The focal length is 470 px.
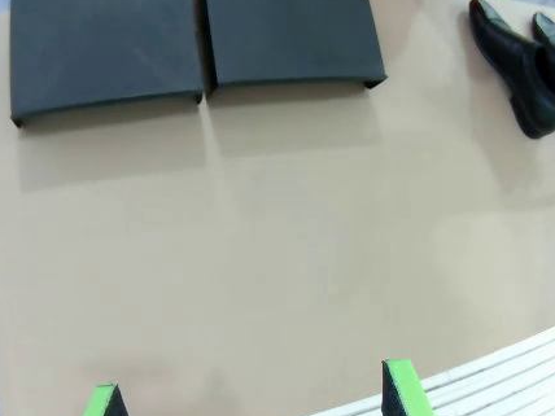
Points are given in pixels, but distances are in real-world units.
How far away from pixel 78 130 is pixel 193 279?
0.736 feet

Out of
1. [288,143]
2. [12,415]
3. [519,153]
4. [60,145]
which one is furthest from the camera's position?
[519,153]

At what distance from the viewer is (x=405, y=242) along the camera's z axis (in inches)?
22.46

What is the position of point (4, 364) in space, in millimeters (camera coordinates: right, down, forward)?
(-285, 160, 417)

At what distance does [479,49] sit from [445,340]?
486mm

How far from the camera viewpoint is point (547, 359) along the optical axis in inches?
28.55

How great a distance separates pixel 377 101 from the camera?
0.630 m

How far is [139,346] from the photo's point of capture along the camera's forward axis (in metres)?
0.459

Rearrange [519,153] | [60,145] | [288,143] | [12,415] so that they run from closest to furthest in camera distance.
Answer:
1. [12,415]
2. [60,145]
3. [288,143]
4. [519,153]

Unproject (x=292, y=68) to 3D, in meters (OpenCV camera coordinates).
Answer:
(0.019, -0.163, 0.535)

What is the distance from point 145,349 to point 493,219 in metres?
0.485

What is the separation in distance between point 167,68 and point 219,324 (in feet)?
0.931

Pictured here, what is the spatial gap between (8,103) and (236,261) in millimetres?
344

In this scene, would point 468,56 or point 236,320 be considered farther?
point 468,56

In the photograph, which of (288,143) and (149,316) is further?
(288,143)

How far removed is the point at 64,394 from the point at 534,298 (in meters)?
0.615

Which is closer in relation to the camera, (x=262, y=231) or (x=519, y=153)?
(x=262, y=231)

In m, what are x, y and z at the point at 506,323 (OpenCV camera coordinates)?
(0.310, 0.148, 0.571)

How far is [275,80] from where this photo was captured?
53.2cm

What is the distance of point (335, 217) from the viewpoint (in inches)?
22.00

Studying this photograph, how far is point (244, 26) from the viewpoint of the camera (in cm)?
52.2

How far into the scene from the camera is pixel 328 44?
1.807 ft

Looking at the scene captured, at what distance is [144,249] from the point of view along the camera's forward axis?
0.494 meters
